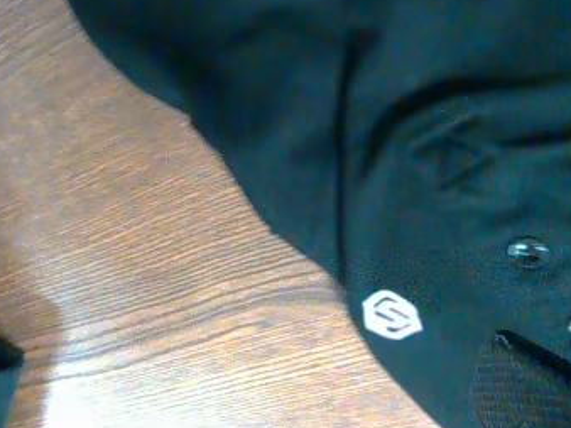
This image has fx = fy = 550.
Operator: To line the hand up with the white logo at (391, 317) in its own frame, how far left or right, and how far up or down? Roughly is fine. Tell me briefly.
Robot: Go 71 millimetres right and 85 millimetres down.
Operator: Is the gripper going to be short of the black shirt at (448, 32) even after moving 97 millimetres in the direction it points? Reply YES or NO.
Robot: YES
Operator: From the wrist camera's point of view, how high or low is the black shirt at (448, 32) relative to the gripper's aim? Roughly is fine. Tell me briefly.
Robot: That's 28 millimetres up, gripper frame.
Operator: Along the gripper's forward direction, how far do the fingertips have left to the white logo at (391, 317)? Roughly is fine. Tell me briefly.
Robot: Approximately 109 millimetres.
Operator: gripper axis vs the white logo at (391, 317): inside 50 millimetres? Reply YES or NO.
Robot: NO
